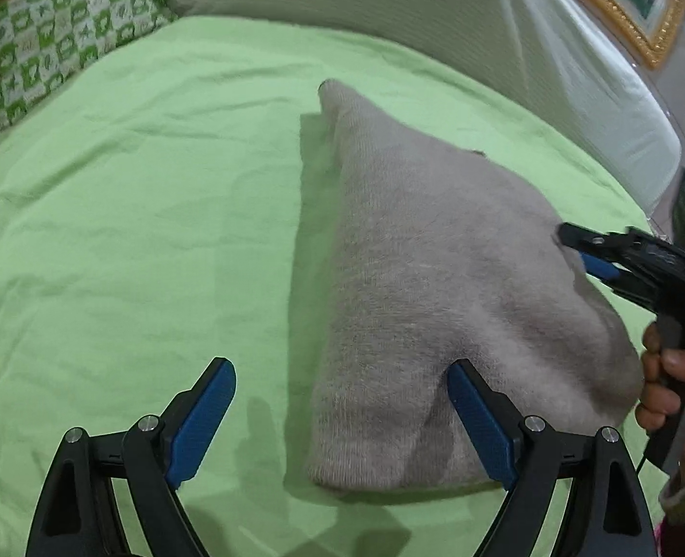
Query: the folded grey knit garment located at column 443, row 293 further than 4 cm from cam
(A) Yes
(B) No
Result: A
Query: the spot at pixel column 273, row 486 further than 6.9 cm from cam
(A) Yes
(B) No
Result: A
Query: the green sheet located at column 129, row 225 further than 6 cm from cam
(A) Yes
(B) No
Result: A
Query: the spot at pixel column 153, row 103 further than 40 cm from cam
(A) Yes
(B) No
Result: B
Query: the spot at pixel column 233, row 381 further than 5 cm from cam
(A) Yes
(B) No
Result: A
Query: the spot at pixel column 468, row 270 further than 5 cm from cam
(A) Yes
(B) No
Result: A
Query: How far is the spot at pixel column 571, row 203 from where the picture was taken?
(A) 47.9 cm
(B) 30.0 cm
(C) 11.7 cm
(D) 18.7 cm
Result: B
Query: Depth estimate for the spot at pixel column 433, row 356, please.
(A) 10.1 cm
(B) 14.3 cm
(C) 7.1 cm
(D) 20.3 cm
Result: A
